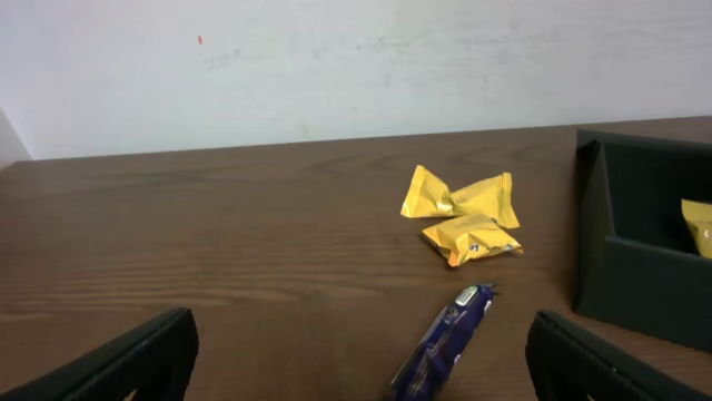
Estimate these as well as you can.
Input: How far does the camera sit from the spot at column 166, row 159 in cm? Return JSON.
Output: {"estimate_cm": 56.9}
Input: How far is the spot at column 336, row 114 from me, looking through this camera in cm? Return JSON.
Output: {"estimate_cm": 59.1}
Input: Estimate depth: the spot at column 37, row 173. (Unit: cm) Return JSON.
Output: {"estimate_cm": 55.2}
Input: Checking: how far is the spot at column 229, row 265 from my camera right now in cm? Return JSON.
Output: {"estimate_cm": 35.6}
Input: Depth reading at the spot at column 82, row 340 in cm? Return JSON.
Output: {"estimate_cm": 28.8}
